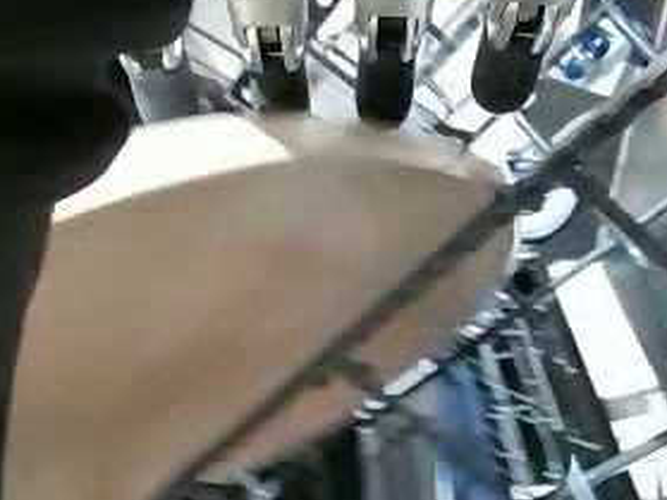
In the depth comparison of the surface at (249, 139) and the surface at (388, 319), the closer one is the surface at (249, 139).
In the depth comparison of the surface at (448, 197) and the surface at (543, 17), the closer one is the surface at (543, 17).
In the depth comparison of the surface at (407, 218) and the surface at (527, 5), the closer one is the surface at (527, 5).
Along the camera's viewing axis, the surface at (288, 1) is 15.7 cm out.
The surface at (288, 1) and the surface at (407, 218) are 5.1 cm apart.
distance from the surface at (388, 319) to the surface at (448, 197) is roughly 3.6 cm
